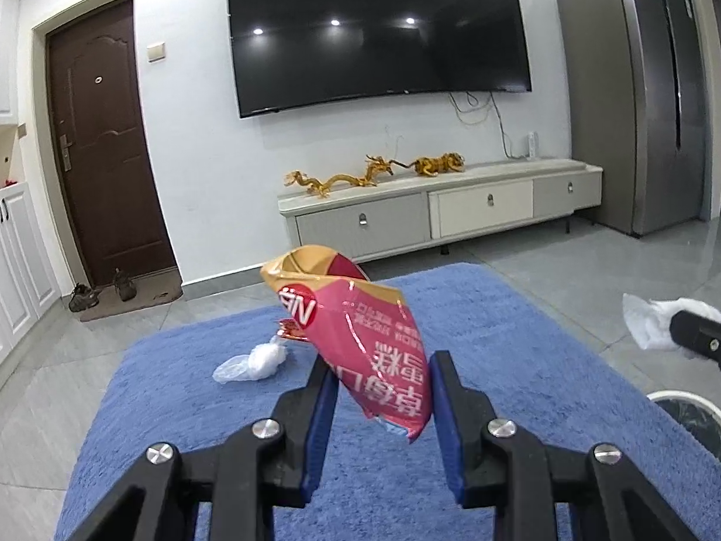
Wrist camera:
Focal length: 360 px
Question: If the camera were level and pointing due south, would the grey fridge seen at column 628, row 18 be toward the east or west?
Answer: West

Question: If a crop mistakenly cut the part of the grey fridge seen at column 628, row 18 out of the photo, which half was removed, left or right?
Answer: Right

